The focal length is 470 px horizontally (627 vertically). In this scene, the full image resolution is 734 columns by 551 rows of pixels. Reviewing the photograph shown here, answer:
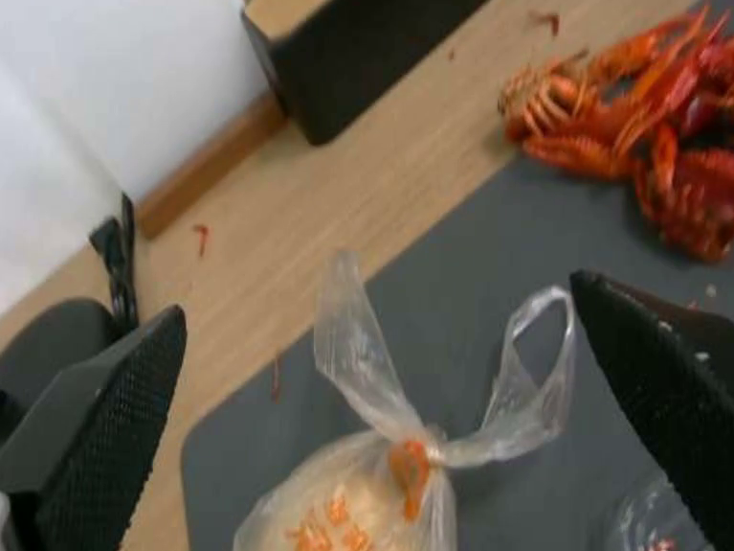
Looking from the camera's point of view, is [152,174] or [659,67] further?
[152,174]

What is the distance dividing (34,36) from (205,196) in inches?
6.06

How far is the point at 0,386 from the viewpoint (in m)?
0.346

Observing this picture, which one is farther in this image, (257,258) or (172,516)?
(257,258)

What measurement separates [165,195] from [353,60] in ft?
0.604

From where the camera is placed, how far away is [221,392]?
302mm

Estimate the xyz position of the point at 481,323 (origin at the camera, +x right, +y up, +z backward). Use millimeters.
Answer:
(61, -19, -256)

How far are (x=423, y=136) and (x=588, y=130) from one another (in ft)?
0.375

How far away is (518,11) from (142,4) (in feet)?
0.937

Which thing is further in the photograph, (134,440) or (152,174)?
(152,174)

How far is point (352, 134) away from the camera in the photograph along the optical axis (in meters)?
0.377

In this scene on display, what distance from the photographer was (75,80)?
1.066 ft

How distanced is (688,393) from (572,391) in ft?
0.464

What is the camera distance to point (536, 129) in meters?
0.282

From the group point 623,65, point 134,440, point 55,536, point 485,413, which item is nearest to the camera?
point 55,536

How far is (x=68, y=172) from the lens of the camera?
0.387 m

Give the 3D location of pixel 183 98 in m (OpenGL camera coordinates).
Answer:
(-0.150, 0.108, -0.368)

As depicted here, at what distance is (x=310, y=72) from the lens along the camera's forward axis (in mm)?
342

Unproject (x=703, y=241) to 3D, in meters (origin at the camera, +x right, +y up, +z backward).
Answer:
(0.152, 0.012, -0.220)

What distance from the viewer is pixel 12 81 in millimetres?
338

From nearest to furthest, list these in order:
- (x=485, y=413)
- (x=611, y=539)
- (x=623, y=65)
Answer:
(x=611, y=539) < (x=485, y=413) < (x=623, y=65)

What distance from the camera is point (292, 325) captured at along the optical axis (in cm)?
30.6

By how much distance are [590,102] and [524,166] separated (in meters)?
0.044
